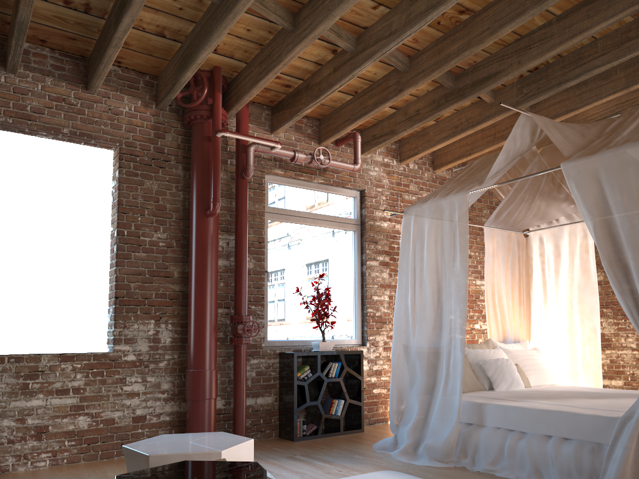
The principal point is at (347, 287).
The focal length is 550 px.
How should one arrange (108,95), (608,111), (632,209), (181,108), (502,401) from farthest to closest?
(608,111), (181,108), (108,95), (502,401), (632,209)

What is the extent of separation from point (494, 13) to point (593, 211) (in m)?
1.76

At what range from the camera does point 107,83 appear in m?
4.77

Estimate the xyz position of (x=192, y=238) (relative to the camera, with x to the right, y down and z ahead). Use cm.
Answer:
(-137, -43, 488)

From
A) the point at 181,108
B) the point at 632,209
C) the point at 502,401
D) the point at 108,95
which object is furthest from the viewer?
the point at 181,108

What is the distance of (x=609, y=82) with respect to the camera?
17.1ft

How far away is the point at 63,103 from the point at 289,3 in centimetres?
206

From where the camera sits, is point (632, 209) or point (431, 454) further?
point (431, 454)

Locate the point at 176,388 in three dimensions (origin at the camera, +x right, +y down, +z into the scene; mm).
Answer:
(-1519, 903, 4911)

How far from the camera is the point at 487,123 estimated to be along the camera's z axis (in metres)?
5.68

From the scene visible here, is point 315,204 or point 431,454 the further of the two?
point 315,204

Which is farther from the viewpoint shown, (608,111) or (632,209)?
(608,111)

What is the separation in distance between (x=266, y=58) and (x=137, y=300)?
232 cm

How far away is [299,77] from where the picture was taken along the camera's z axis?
513 centimetres

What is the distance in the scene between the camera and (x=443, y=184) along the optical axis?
5147 millimetres

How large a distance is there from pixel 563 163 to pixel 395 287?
312 cm

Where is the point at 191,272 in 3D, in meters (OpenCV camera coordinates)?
(-1.37, -0.13, 4.85)

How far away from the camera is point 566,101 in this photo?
5566 mm

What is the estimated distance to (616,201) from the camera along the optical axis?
3359 millimetres

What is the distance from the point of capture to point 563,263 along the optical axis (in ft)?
18.6

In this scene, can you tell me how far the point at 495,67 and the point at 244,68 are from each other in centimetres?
222

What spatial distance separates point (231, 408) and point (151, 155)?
2440mm

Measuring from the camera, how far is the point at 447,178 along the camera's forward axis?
7.22 metres
